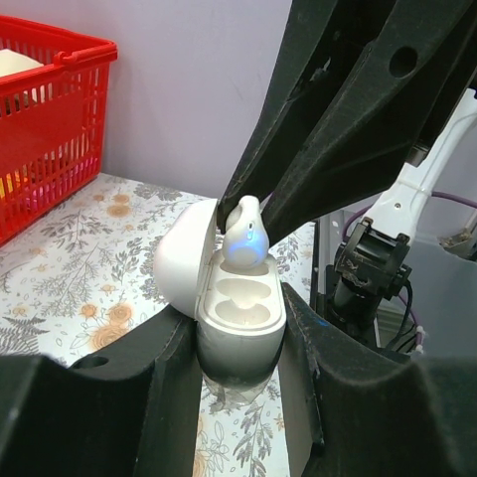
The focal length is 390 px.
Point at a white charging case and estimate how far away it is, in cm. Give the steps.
Location: (238, 308)
Edge pixels: (183, 212), (270, 372)
Size in the image = √((270 - 183)² + (372 - 212)²) = 182 px
Real size ≈ 5.2 cm
Depth = focal length × real size / size in the image = 390 × 5.2 / 182 = 11.1 cm
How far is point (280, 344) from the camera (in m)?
0.106
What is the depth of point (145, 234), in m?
0.636
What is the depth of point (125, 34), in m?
0.656
